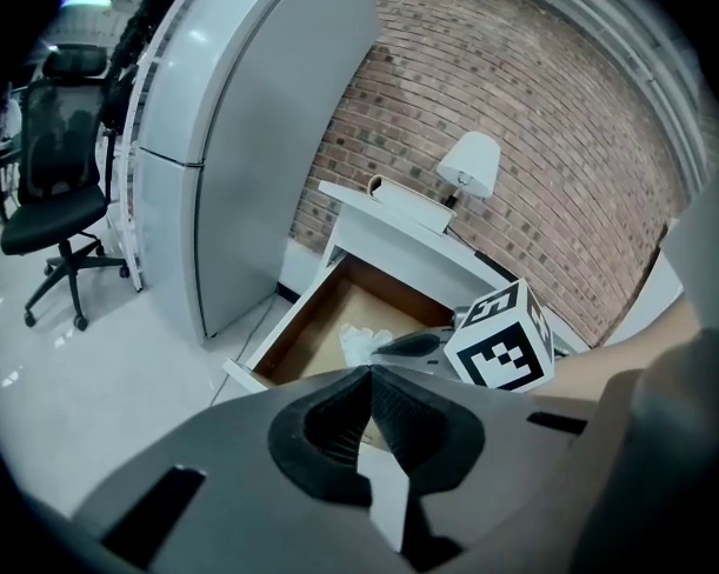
Q: At what distance from the camera does the drawer at (332, 307) appear? I need it in cm. Number only.
A: 38.2
Q: Which one is closer to the lens, the surface at (279, 186) or the surface at (346, 227), in this image?
A: surface at (346, 227)
Q: Could you check if the white table lamp at (472, 167) is closer to the camera than 20 cm? Return a boolean.
A: false
Q: Checking: how far is the grey cabinet at (245, 137) from my camera right now? I need it in cm. Number only.
A: 34.0
Q: Need depth of the surface at (311, 266) from the camera. I need it in cm. Number only.
A: 94.3
Q: Need the farther of the surface at (293, 351) and the surface at (360, 128) from the camera.
A: surface at (360, 128)
